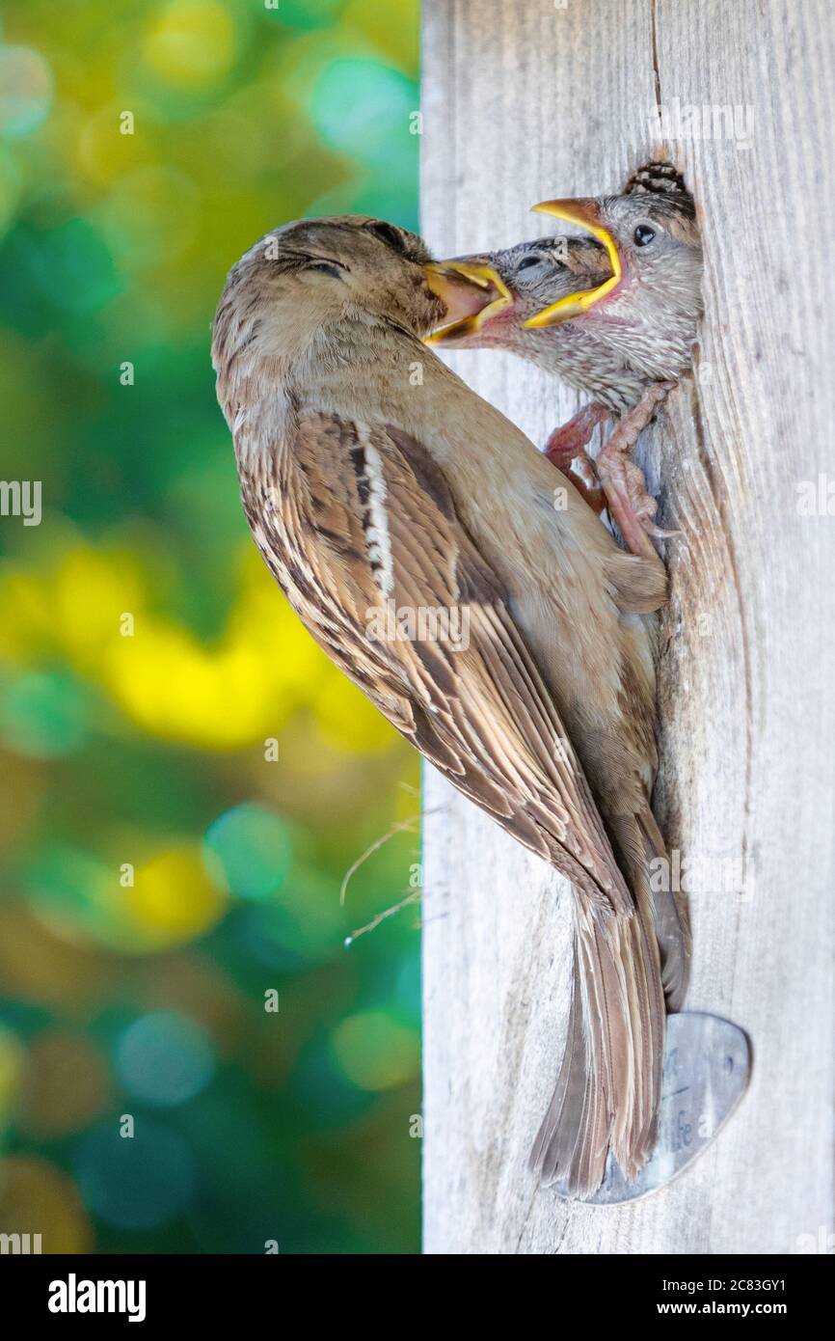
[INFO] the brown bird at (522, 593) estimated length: 14.0 centimeters
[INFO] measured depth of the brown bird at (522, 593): 28.3 centimeters
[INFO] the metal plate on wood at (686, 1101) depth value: 28.1 centimeters
